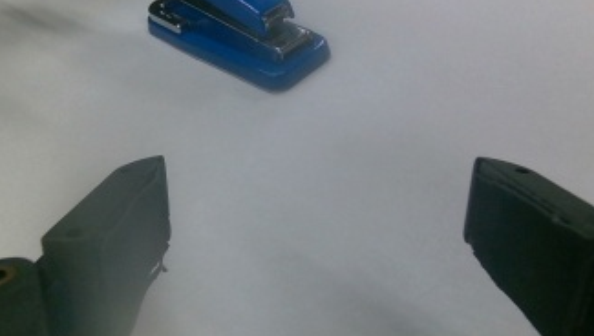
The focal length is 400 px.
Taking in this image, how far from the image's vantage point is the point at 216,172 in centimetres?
18.1

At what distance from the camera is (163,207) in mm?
88

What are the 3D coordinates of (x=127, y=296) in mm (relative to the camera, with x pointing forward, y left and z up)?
(71, 31, -23)

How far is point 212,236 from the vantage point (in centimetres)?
15.9

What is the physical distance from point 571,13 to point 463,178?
157 millimetres

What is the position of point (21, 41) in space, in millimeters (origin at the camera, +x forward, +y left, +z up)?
(285, 207, 95)

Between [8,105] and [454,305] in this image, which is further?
[8,105]

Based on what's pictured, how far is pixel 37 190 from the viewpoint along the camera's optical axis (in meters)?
0.184

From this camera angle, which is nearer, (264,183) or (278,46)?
(264,183)

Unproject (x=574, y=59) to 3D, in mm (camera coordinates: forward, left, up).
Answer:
(214, -148, 58)

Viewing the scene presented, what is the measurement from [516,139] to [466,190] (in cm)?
4.0

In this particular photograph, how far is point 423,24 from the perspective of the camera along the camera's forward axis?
9.78 inches

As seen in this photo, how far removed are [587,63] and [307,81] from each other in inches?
5.79

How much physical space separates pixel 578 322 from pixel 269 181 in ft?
0.408

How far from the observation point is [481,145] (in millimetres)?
180

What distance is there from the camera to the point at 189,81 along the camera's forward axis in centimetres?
23.0

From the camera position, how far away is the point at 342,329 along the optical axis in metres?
0.133

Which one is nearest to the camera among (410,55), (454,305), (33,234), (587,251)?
(587,251)

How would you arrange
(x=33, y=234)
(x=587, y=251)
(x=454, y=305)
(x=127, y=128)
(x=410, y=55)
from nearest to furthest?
1. (x=587, y=251)
2. (x=454, y=305)
3. (x=33, y=234)
4. (x=127, y=128)
5. (x=410, y=55)

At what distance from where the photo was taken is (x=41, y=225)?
0.558 feet

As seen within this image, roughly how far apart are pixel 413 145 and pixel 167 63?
0.159 meters

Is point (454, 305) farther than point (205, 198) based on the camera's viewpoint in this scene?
No
